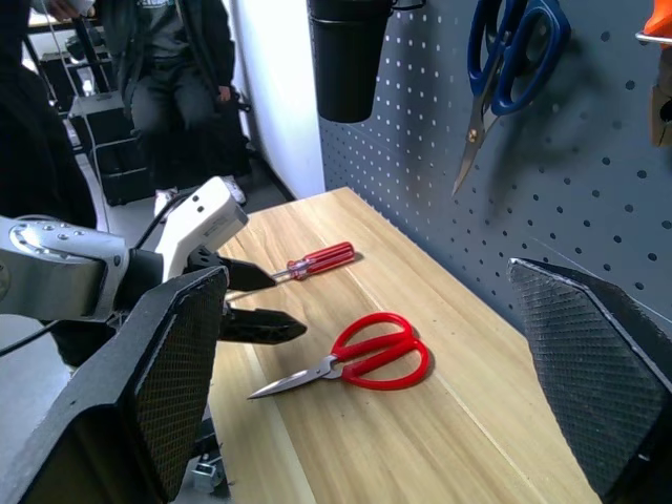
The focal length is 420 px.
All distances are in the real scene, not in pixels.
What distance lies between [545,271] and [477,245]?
1.230 ft

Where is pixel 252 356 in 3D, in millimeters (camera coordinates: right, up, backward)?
(-77, -102, -397)

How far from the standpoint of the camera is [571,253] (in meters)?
0.332

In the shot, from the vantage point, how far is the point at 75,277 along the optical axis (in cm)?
25.7

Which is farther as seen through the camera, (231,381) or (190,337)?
(231,381)

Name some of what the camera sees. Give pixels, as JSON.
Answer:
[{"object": "black cup", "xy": [347, 53]}]

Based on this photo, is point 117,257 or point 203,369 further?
point 117,257

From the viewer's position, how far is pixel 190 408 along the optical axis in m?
0.076

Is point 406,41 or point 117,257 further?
point 406,41

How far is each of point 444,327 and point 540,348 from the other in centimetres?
33.1

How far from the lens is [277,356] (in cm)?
39.5

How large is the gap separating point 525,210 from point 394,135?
225mm

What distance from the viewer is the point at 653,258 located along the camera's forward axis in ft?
0.888

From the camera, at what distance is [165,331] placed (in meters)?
0.069

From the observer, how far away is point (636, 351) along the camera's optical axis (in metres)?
0.062

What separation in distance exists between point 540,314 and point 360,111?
395 mm

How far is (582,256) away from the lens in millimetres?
320

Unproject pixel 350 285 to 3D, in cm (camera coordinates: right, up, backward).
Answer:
(2.0, -4.0, -47.7)
